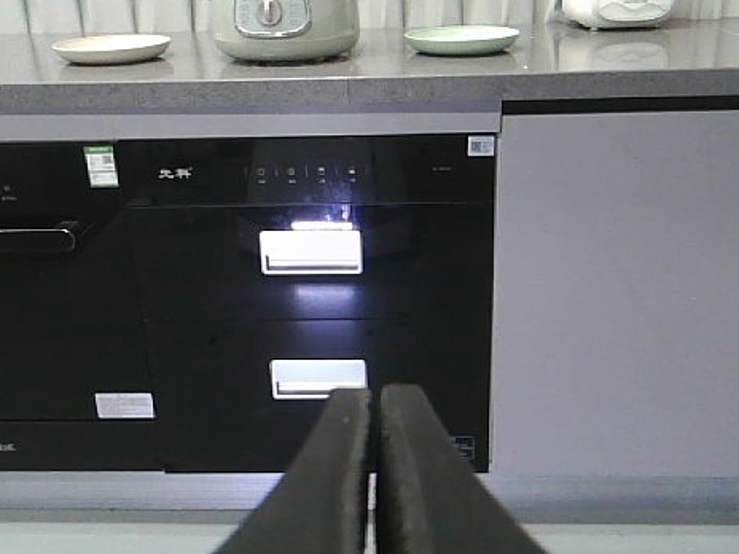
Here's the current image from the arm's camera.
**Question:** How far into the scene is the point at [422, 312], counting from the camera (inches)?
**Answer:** 52.2 in

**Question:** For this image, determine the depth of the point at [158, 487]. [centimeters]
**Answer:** 152.0 cm

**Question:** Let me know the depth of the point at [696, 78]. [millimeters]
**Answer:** 1123 mm

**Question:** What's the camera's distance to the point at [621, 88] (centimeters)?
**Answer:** 113.6 cm

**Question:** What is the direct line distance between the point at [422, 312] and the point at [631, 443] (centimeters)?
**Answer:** 44.7 cm

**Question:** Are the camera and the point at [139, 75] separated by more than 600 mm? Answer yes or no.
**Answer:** yes

